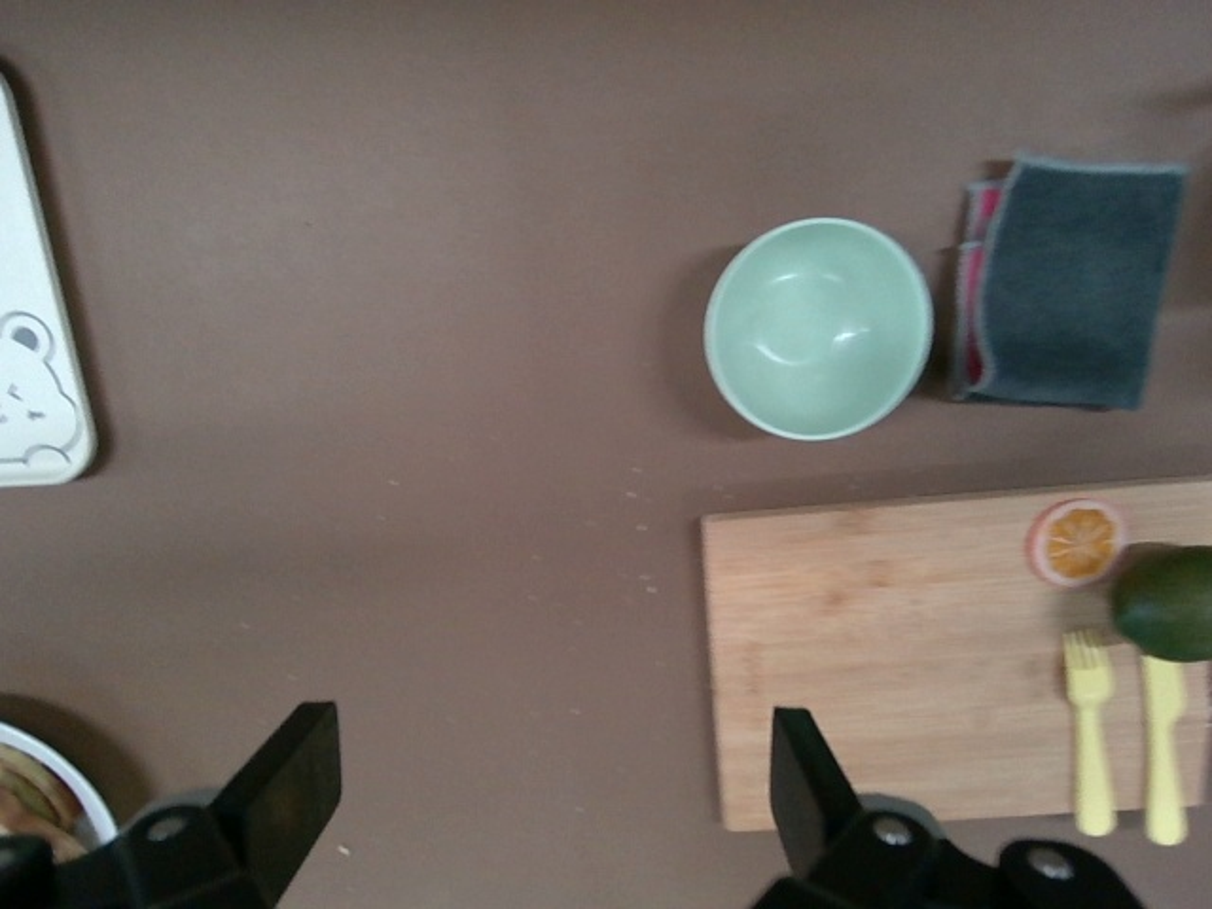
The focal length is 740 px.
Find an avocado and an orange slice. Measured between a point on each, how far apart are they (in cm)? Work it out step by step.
Avocado: pixel (1163, 591), depth ≈ 42.1 cm
Orange slice: pixel (1080, 538), depth ≈ 45.8 cm
Gap across the image ≈ 3.6 cm
Depth gap = 45.8 − 42.1 = 3.7 cm
Straight-line distance = √(gap across the image² + depth gap²) = √(3.6² + 3.7²) = 5.2 cm
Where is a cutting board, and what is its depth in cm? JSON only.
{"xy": [902, 620], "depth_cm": 48.2}
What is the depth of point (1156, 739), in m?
0.490
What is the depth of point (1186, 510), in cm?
45.4
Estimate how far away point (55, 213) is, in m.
0.459
